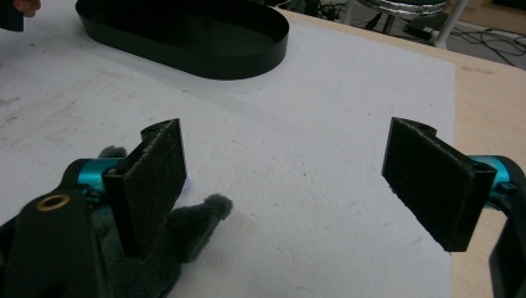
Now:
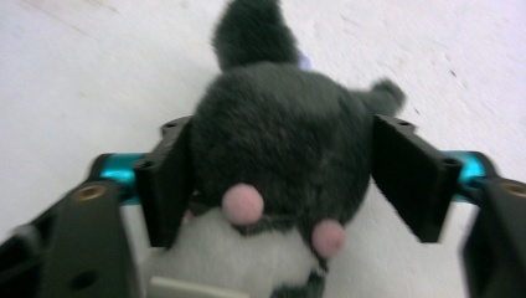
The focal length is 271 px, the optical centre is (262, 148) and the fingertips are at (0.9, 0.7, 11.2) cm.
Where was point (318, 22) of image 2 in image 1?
[215, 145]
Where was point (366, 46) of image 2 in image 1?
[246, 159]
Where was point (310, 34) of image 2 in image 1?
[208, 153]
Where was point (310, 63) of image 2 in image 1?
[204, 175]
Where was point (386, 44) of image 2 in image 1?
[261, 157]
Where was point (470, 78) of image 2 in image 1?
[316, 177]
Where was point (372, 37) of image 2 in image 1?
[251, 153]
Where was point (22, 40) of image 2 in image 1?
out of view
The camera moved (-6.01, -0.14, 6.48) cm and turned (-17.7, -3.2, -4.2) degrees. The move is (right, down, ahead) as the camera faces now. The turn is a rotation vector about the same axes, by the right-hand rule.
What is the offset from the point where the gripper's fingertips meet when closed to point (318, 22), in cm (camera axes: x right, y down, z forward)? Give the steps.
In image 1: (215, 145)
Lens distortion: small
With the camera's turn undone = (215, 145) rotated by (17.7, 3.2, 4.2) degrees = (232, 56)
Parallax in x = 232 - 318 = -86 px
Pixels from centre = 232 - 262 = -30 px
Depth = (focal length × move right - pixels from centre × move ahead) / parallax = (271 × (-6.01) - (-30) × 6.48) / (-86) = (-1628.71 - (-194.4)) / (-86) = -1434.31 / (-86) = 16.7 cm
Right of the camera = (x - centre x) × depth / focal length = (318 - 262) × 16.7 / 271 = 3.5 cm
Down from the camera = (y - centre y) × depth / focal length = (22 - 148) × 16.7 / 271 = -7.8 cm
From the fingertips = (right, down, depth) - fingertips = (3.5, -7.8, 16.7) - (0.9, 0.7, 11.2) = (2.6, -8.5, 5.5) cm
Between the fingers? no
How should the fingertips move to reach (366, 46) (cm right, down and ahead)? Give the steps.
In image 1: (246, 159)
Lens distortion: small
With the camera's turn undone = (246, 159) rotated by (17.7, 3.2, 4.2) degrees = (263, 73)
Parallax in x = 263 - 366 = -103 px
Pixels from centre = 263 - 262 = 1 px
Depth = (focal length × move right - pixels from centre × move ahead) / parallax = (271 × (-6.01) - 1 × 6.48) / (-103) = (-1628.71 - 6.48) / (-103) = -1635.19 / (-103) = 15.9 cm
Right of the camera = (x - centre x) × depth / focal length = (366 - 262) × 15.9 / 271 = 6.1 cm
Down from the camera = (y - centre y) × depth / focal length = (46 - 148) × 15.9 / 271 = -6.0 cm
From the fingertips = (right, down, depth) - fingertips = (6.1, -6.0, 15.9) - (0.9, 0.7, 11.2) = (5.2, -6.7, 4.7) cm
Between the fingers? no
